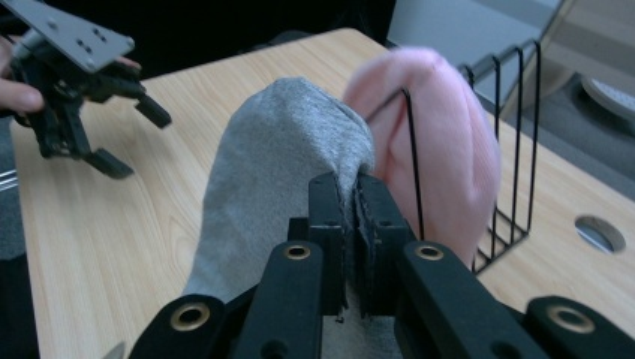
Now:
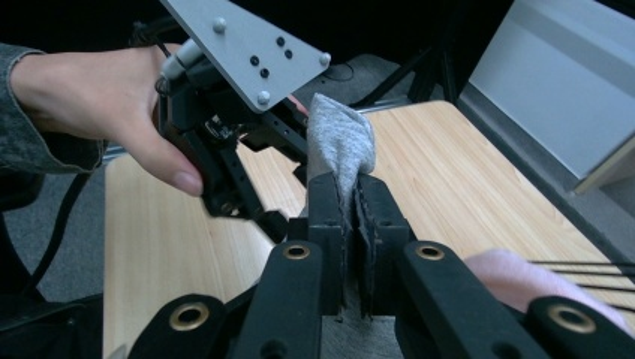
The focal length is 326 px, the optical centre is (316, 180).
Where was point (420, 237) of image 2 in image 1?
hidden
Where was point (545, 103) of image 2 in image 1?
[458, 46]
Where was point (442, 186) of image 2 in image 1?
hidden
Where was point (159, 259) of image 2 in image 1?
[81, 186]
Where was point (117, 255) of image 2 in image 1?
[35, 190]
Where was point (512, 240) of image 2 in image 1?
hidden
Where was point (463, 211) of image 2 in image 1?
hidden
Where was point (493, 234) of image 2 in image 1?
hidden
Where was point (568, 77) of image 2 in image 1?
[470, 16]
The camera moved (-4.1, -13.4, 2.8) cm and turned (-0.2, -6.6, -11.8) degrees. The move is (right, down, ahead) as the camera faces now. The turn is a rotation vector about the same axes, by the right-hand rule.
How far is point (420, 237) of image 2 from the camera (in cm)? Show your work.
In image 1: hidden, so can't triangulate
Depth ≈ 42.2 cm
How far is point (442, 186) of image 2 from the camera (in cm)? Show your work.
In image 1: hidden, so can't triangulate
Depth ≈ 48.4 cm
